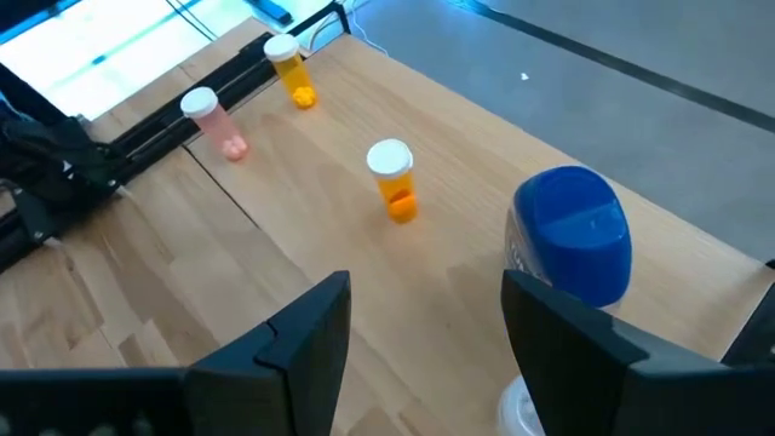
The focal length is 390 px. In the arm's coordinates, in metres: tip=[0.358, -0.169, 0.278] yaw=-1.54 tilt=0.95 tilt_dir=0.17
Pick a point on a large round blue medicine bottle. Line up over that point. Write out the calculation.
Large round blue medicine bottle: at (570, 236)
Where the gripper would land: (458, 382)
Gap right in the image ≈ 0.053 m
Gap up in the image ≈ 0.038 m
Image right, in the arm's axes = (cos(yaw), sin(yaw)) = (cos(-1.54), sin(-1.54)) = (0.031, -1.000)
Image up, in the arm's axes = (-sin(yaw), cos(yaw)) = (1.000, 0.031)
Move = gap right × image right + gap up × image up = 0.053 × (0.031, -1.000) + 0.038 × (1.000, 0.031) = (0.040, -0.052) m
New position = tip + move = (0.358, -0.169) + (0.040, -0.052) = (0.398, -0.221) m
Distance to move = √(0.040² + (-0.052)²) = 0.066 m
Lined up before moving (within 0.02 m)? 0.066 ≥ 0.02, so no
